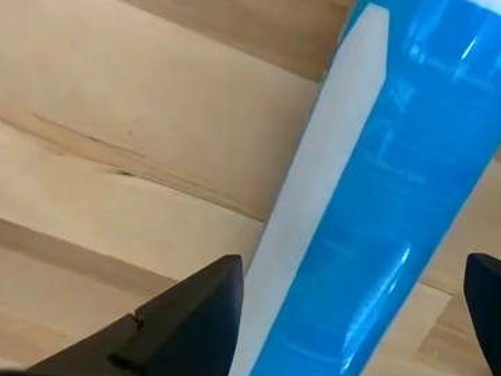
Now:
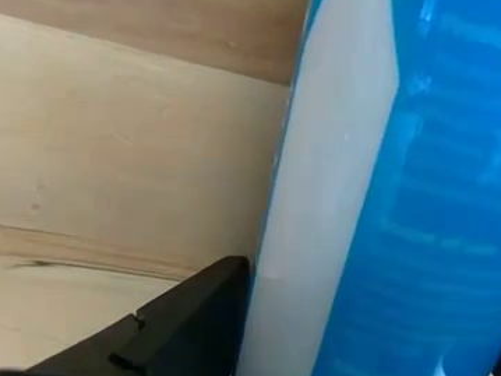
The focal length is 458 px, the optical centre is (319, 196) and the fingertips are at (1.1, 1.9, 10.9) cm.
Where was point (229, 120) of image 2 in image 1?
[271, 98]
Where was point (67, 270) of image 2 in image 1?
[141, 181]
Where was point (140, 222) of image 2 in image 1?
[196, 156]
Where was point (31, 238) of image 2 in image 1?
[122, 154]
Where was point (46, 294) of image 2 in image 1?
[124, 196]
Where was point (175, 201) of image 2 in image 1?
[223, 146]
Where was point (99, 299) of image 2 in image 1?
[158, 206]
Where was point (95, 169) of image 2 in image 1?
[175, 115]
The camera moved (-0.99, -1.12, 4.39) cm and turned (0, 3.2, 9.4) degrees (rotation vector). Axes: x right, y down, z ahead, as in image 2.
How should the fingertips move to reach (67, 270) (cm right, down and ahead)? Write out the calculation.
In image 1: (141, 181)
Lens distortion: small
Corrected for the turn = (141, 181) rotated by (0, -3.2, -9.4) degrees = (111, 213)
Shift in y = 213 - 270 = -57 px
Pixels from centre = 213 - 196 = 17 px
Depth = (focal length × move down - pixels from centre × move ahead) / shift = (458 × (-1.12) - 17 × 4.39) / (-57) = (-512.96 - 74.63) / (-57) = -587.59 / (-57) = 10.3 cm
Right of the camera = (x - centre x) × depth / focal length = (67 - 319) × 10.3 / 458 = -5.7 cm
Down from the camera = (y - centre y) × depth / focal length = (270 - 196) × 10.3 / 458 = 1.7 cm
From the fingertips = (right, down, depth) - fingertips = (-5.7, 1.7, 10.3) - (1.1, 1.9, 10.9) = (-6.8, -0.2, -0.6) cm
Would the fingertips close on that exact spot? no
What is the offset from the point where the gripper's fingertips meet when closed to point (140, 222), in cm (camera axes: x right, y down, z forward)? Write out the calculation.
In image 1: (196, 156)
Lens distortion: small
Corrected for the turn = (196, 156) rotated by (0, -3.2, -9.4) degrees = (163, 178)
Shift in y = 178 - 222 = -44 px
Pixels from centre = 178 - 196 = -18 px
Depth = (focal length × move down - pixels from centre × move ahead) / shift = (458 × (-1.12) - (-18) × 4.39) / (-44) = (-512.96 - (-79.02)) / (-44) = -433.94 / (-44) = 9.9 cm
Right of the camera = (x - centre x) × depth / focal length = (140 - 319) × 9.9 / 458 = -3.9 cm
Down from the camera = (y - centre y) × depth / focal length = (222 - 196) × 9.9 / 458 = 0.6 cm
From the fingertips = (right, down, depth) - fingertips = (-3.9, 0.6, 9.9) - (1.1, 1.9, 10.9) = (-5.0, -1.3, -1.0) cm
Would the fingertips close on that exact spot? maybe
